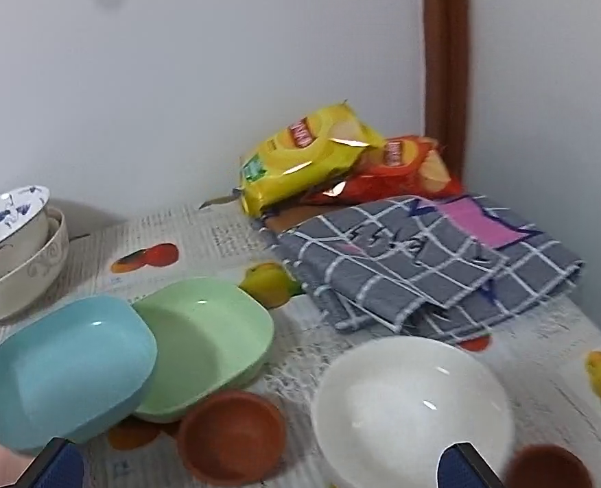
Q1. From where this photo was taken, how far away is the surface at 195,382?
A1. about 313 mm

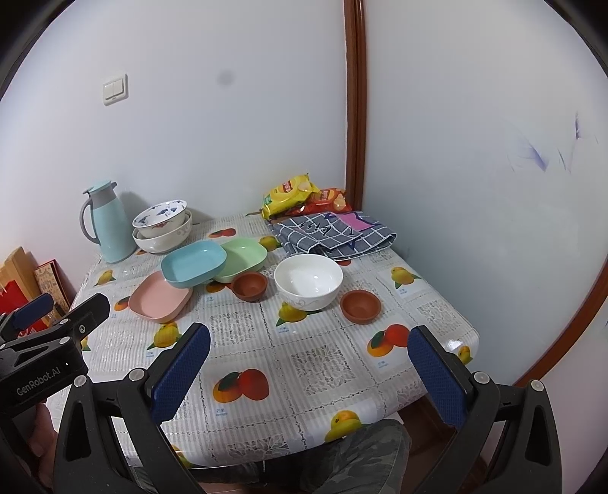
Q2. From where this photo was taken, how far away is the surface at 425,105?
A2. about 452 mm

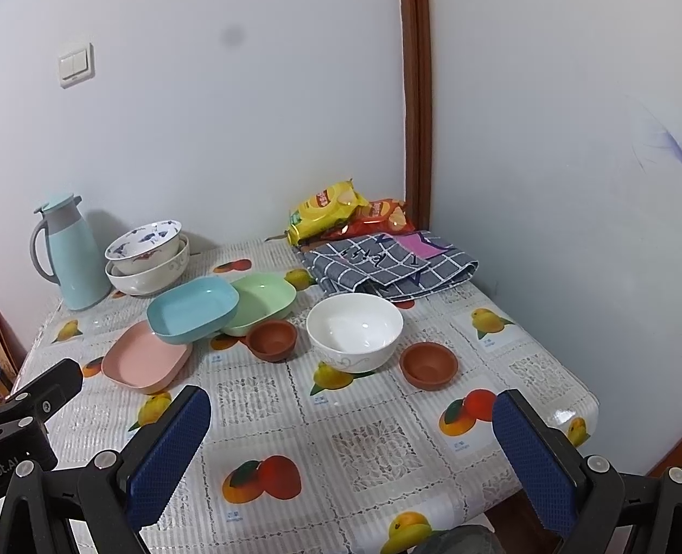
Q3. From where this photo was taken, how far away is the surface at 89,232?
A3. about 568 mm

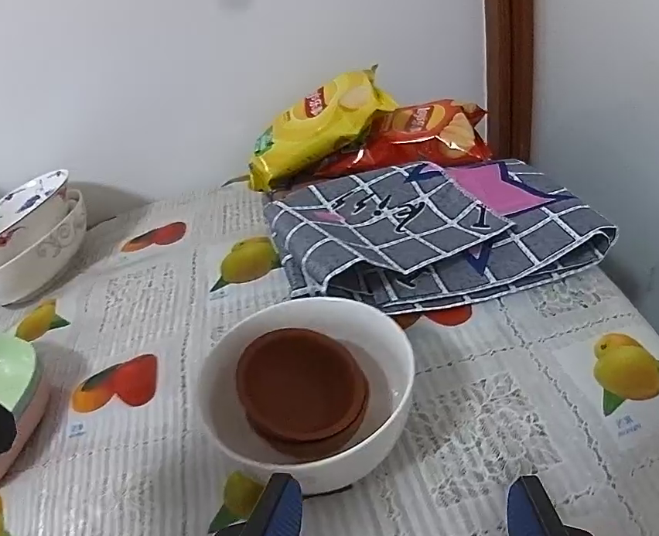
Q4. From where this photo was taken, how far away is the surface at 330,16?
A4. about 577 mm

